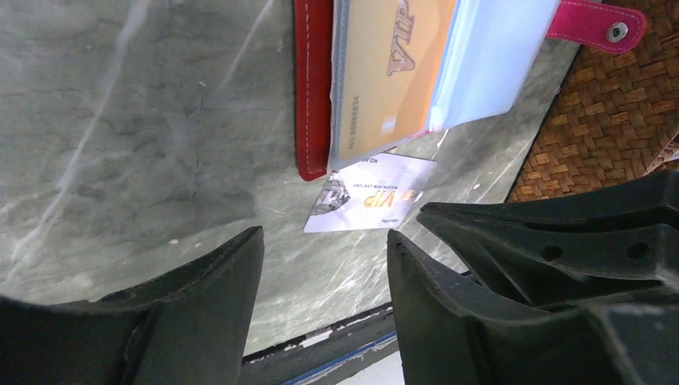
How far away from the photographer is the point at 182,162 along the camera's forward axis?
124mm

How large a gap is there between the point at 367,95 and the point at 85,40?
93 millimetres

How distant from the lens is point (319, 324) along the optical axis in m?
0.28

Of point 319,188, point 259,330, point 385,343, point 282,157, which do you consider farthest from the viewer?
point 385,343

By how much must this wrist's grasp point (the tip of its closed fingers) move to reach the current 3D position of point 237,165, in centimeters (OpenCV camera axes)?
(-3.5, -2.9, -1.0)

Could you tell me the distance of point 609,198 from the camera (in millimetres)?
153

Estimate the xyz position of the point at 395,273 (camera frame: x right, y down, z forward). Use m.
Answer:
(0.020, 0.028, 0.124)

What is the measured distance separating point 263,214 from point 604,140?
248 mm

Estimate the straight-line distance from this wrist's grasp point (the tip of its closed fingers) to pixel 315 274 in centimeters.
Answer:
8.2

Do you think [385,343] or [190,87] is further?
[385,343]

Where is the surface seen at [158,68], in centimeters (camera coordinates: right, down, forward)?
(-5.4, -3.7, 10.2)

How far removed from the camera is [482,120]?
22.8cm

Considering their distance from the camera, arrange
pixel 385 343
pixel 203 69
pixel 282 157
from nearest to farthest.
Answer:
pixel 203 69 → pixel 282 157 → pixel 385 343

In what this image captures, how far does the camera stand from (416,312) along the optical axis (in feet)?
0.30

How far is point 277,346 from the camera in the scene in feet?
0.85

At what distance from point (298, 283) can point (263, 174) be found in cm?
9.6

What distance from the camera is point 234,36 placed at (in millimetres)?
109

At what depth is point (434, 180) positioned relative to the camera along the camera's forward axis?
240 millimetres

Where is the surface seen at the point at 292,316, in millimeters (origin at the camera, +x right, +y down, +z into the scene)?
(-32, 85, 242)

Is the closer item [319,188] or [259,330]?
[319,188]

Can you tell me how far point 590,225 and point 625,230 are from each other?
17mm

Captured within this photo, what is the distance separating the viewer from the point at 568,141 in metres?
0.27

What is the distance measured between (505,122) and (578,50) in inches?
2.87

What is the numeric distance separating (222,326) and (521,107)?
245 mm

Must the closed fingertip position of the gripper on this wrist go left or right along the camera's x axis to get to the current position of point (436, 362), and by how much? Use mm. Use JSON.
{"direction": "right", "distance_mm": 27}

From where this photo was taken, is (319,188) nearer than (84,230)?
No

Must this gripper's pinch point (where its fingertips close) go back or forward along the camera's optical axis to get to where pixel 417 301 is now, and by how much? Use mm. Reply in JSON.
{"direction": "back", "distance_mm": 58}
